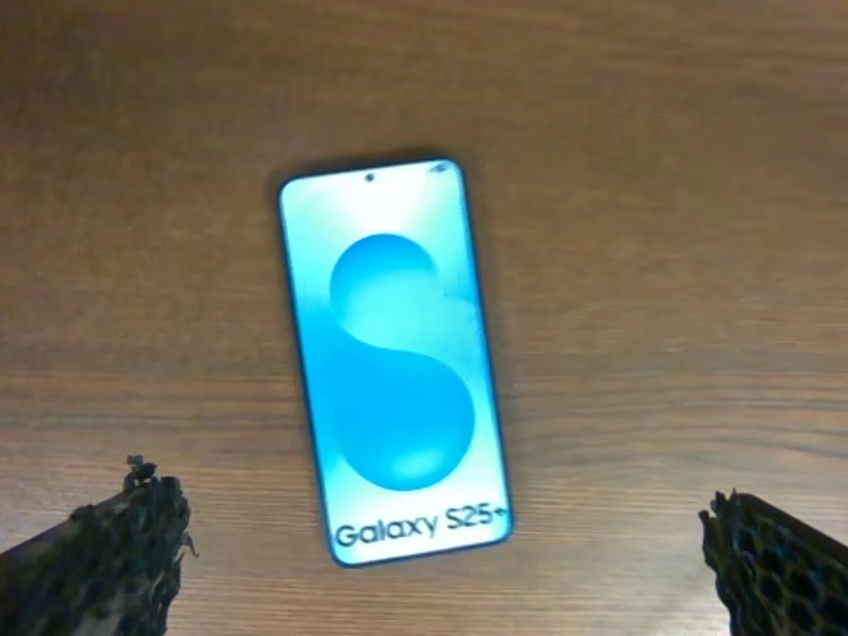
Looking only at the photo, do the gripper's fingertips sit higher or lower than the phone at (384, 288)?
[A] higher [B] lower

B

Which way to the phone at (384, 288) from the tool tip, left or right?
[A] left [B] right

A

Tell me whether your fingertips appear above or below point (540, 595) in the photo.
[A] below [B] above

B

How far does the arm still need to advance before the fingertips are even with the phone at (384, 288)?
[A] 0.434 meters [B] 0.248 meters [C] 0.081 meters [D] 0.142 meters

D

